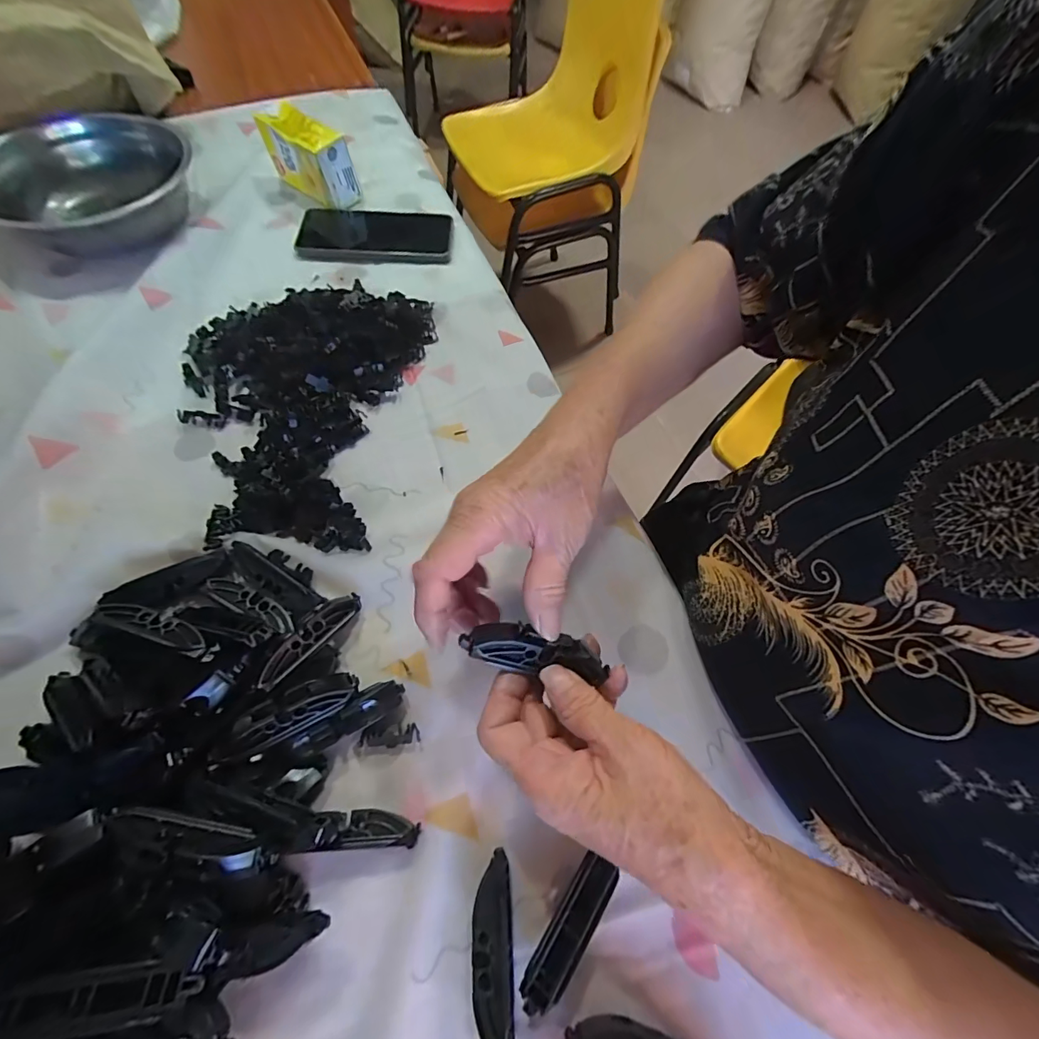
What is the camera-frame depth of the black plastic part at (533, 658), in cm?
24.0
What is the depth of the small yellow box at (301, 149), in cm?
52.0
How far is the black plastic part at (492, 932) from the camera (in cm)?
23.3
